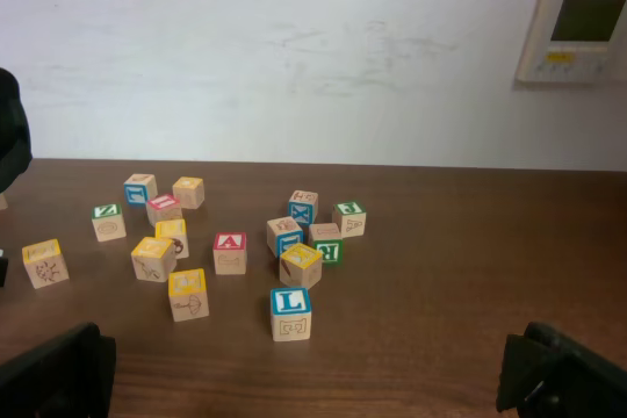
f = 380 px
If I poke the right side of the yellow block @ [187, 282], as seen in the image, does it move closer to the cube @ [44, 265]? Yes.
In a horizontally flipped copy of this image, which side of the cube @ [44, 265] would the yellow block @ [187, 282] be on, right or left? Left.
